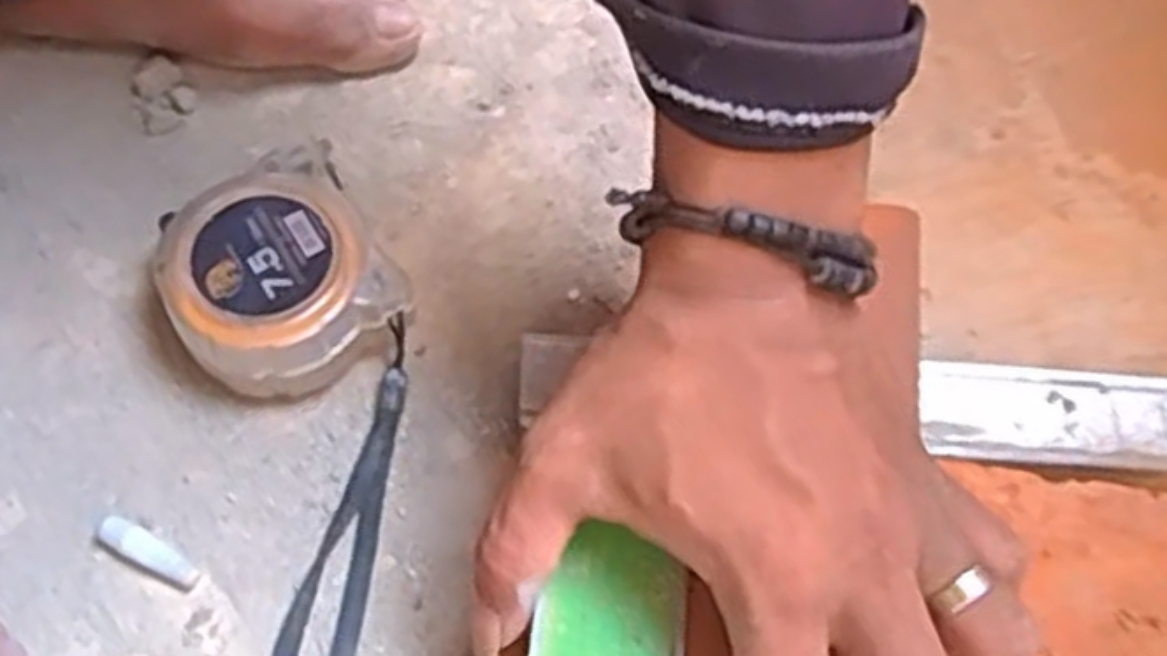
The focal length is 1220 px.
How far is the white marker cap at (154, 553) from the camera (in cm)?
40.1
